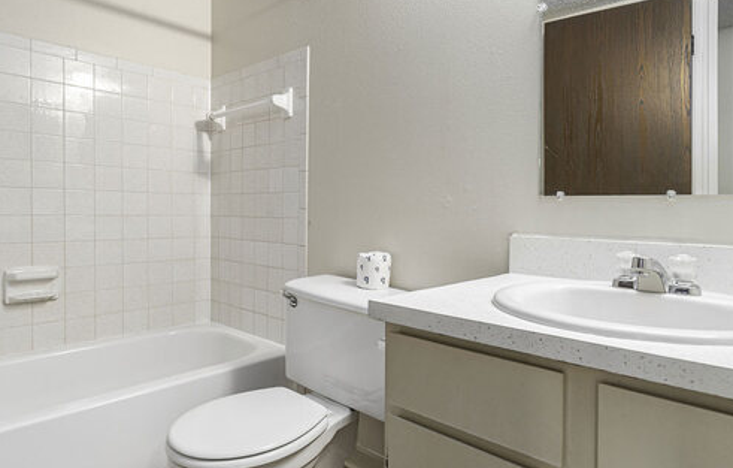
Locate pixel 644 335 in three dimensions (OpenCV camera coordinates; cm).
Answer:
(38, 14, 61)

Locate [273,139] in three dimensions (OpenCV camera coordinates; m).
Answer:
(-0.42, -0.43, 2.15)

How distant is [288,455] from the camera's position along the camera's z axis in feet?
4.05

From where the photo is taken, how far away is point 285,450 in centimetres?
123

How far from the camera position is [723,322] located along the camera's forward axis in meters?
0.81

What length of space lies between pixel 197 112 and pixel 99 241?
82 centimetres

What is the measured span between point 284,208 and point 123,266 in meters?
0.86

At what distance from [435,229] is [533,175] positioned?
0.38 metres

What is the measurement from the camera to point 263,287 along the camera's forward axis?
7.33ft

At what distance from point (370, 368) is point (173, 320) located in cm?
148

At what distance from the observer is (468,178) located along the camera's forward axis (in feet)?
4.65

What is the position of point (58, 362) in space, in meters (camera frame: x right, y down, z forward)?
(-1.28, 0.54, 2.05)

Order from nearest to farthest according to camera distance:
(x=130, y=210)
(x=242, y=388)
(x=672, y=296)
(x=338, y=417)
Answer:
1. (x=672, y=296)
2. (x=338, y=417)
3. (x=242, y=388)
4. (x=130, y=210)

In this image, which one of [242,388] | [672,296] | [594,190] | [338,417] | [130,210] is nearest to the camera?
[672,296]

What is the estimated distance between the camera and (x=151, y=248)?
238 cm

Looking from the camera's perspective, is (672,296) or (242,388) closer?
(672,296)

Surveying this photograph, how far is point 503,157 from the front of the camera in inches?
52.2

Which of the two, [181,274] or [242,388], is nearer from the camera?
[242,388]

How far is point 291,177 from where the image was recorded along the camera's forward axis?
2.06 metres

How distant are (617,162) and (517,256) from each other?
1.16 feet

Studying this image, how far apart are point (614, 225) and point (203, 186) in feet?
6.90

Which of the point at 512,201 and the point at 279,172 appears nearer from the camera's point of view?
the point at 512,201

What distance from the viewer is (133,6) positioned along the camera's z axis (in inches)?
89.8
